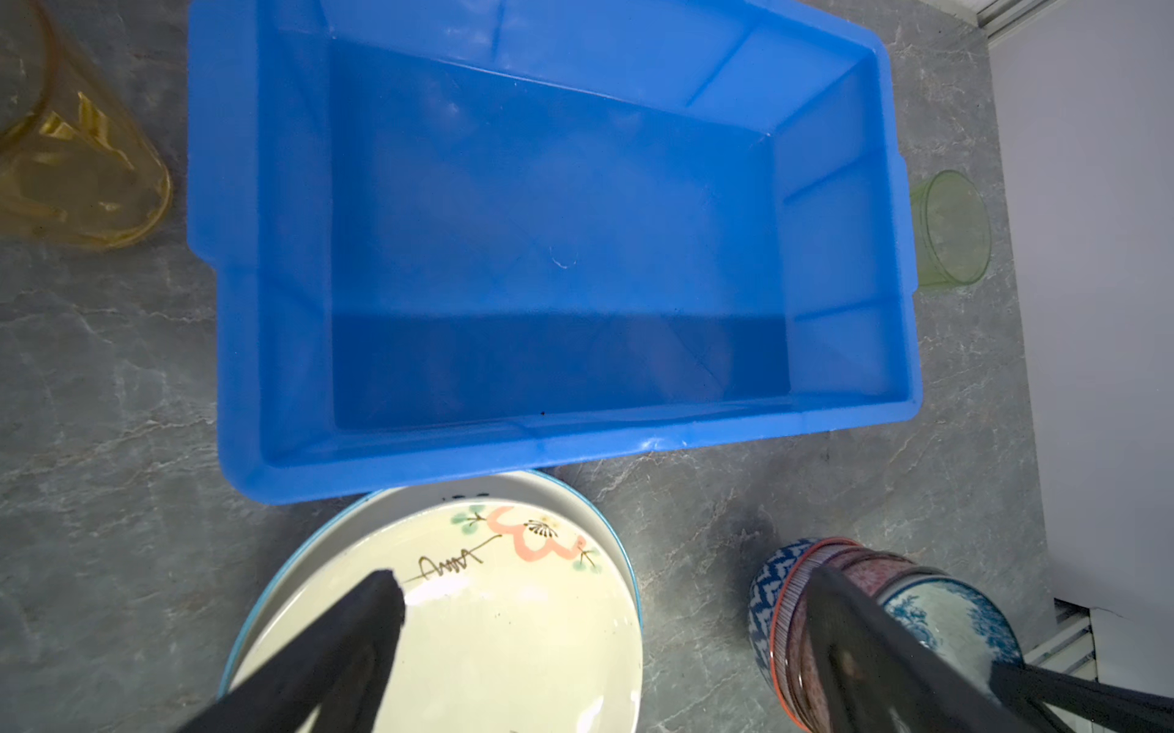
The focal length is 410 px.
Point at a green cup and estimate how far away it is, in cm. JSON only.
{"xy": [951, 222], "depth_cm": 30.9}
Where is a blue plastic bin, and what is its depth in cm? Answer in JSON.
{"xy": [552, 227], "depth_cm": 28.1}
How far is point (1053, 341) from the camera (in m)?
0.49
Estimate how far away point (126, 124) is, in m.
0.17
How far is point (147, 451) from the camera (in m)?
0.20
